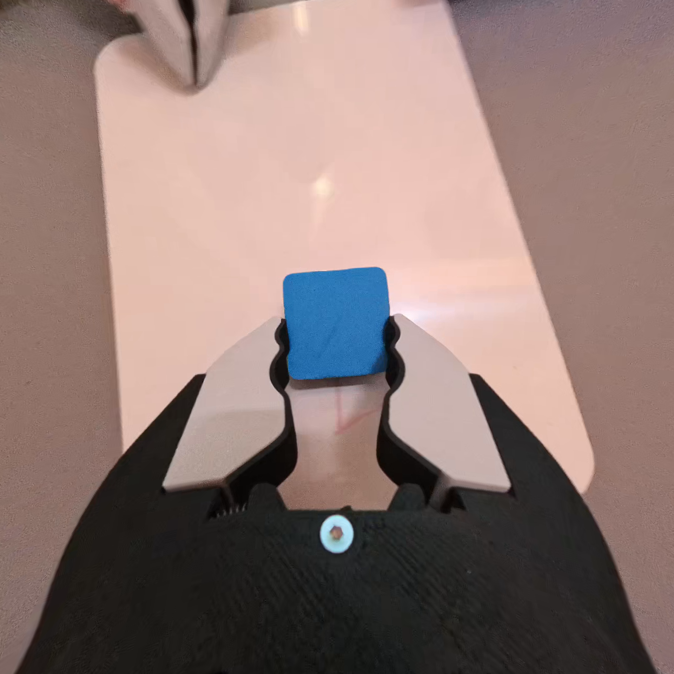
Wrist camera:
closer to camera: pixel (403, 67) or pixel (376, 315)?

Pixel (376, 315).

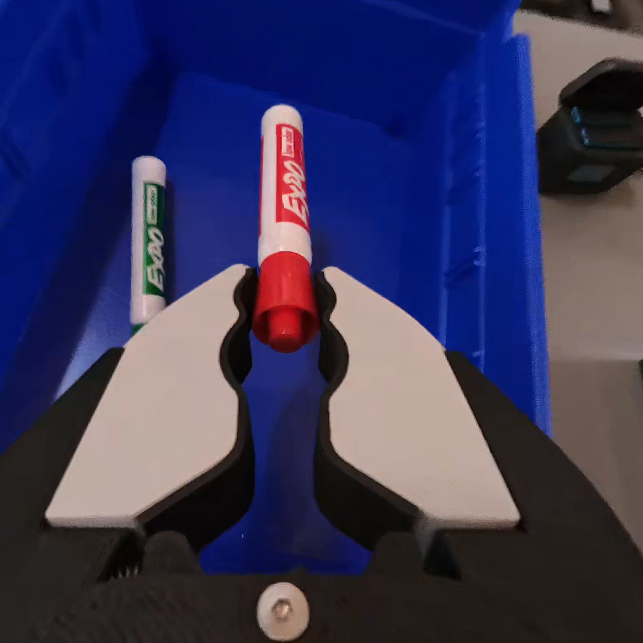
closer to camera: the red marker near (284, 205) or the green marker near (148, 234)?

The red marker.

